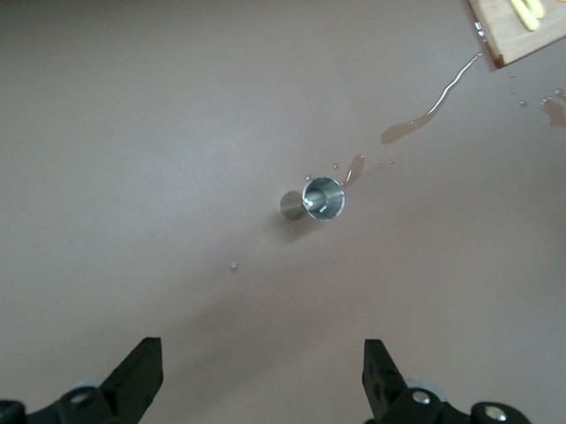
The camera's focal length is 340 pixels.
1. What's nearer the camera in this picture, the spot at pixel x=179, y=280 or the spot at pixel x=531, y=252?
the spot at pixel x=179, y=280
2. How far is the spot at pixel x=179, y=280 to the spot at pixel x=531, y=252? Use cm.
57.5 centimetres
3. How far from the spot at pixel x=273, y=378 is the spot at pixel x=62, y=14? Use cm.
52.9 centimetres
4. In this picture, how far from the camera is the spot at pixel x=273, y=378? Use cm.
46.0 centimetres
5. what's the real distance the spot at pixel x=214, y=314 to the spot at pixel x=126, y=147
Use cm.
23.9 centimetres
6. Tell me the distance between the camera and the spot at pixel x=331, y=374. Use cm.
48.1 centimetres
7. What is the distance between the camera and the spot at pixel x=126, y=147? Use cm.
42.3 centimetres
